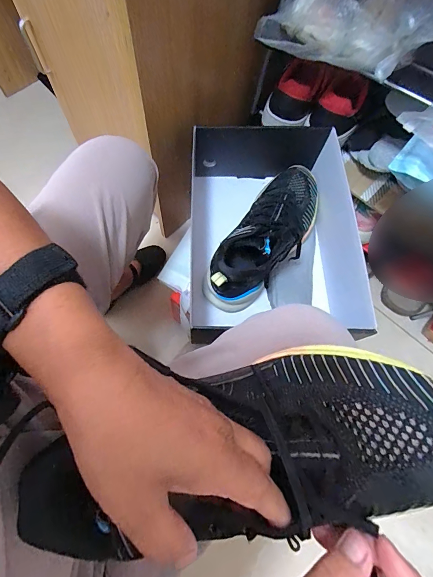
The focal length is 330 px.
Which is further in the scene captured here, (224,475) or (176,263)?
(176,263)

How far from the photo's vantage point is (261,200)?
0.541 m

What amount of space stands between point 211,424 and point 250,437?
0.141ft

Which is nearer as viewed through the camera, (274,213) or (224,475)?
(224,475)

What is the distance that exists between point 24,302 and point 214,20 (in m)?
0.561

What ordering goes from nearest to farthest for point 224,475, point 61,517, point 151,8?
point 224,475, point 61,517, point 151,8

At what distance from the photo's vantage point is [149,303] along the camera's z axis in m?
0.765

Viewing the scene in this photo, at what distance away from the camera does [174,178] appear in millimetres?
758

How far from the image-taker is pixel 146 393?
17.2 centimetres

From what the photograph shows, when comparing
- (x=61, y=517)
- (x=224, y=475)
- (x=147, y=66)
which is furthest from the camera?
(x=147, y=66)

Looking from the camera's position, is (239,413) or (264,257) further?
(264,257)

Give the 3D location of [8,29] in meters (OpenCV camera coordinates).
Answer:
(-0.562, -0.698, 0.720)

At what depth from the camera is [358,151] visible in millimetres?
605

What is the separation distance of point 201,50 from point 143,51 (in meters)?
0.111

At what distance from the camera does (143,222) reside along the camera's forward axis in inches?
17.26

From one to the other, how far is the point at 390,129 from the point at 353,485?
607 millimetres

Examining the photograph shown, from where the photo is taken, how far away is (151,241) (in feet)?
2.760

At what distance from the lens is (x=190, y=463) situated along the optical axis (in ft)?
0.561

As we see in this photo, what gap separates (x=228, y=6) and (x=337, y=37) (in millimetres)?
191

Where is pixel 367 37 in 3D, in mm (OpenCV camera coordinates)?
(200, -343, 410)

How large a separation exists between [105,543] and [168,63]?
2.023 feet

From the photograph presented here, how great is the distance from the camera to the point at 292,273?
577mm

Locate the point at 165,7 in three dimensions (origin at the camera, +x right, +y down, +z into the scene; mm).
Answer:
(-76, -411, 406)
